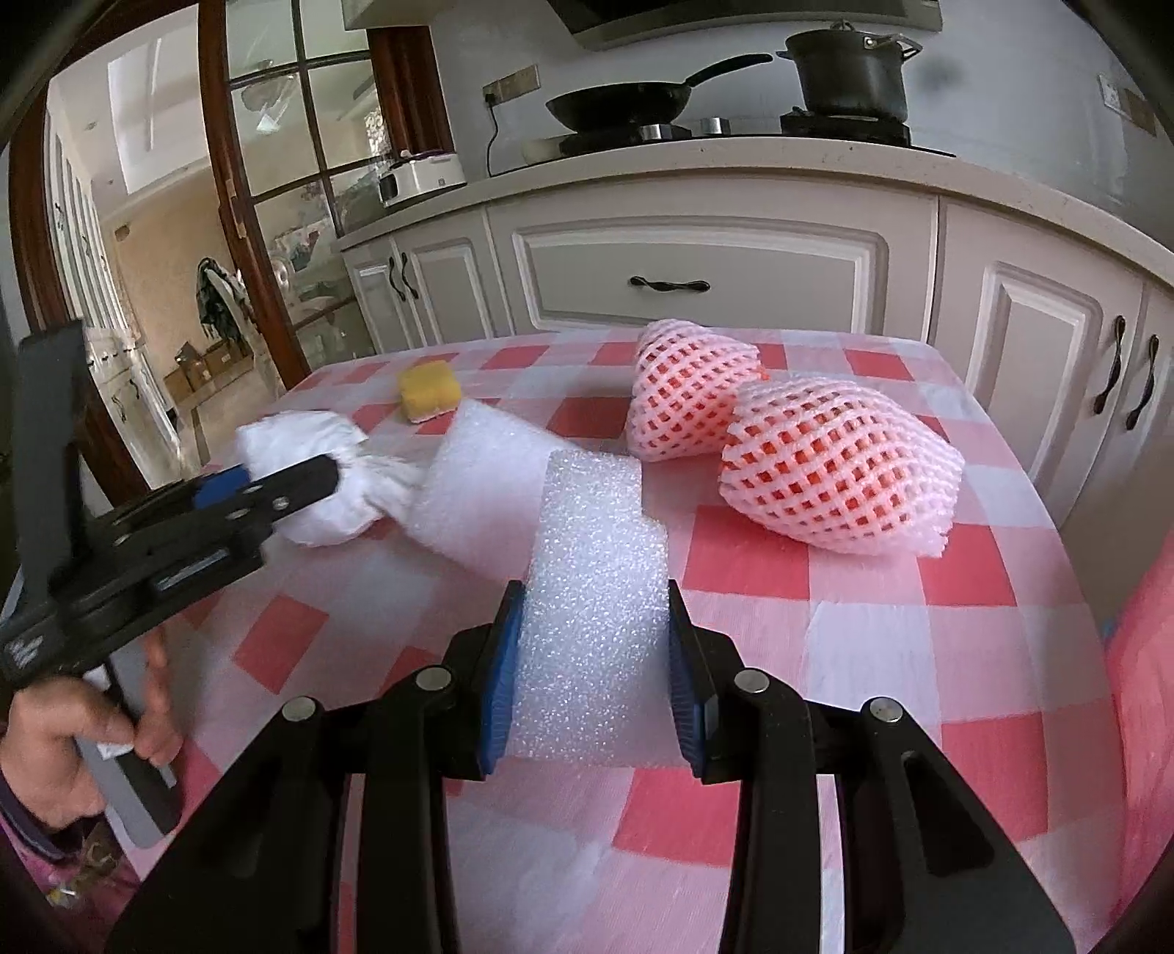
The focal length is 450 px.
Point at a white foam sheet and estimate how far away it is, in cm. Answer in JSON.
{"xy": [593, 647], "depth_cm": 10.0}
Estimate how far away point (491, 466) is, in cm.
17.9
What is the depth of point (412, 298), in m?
1.049
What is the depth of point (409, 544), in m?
0.242
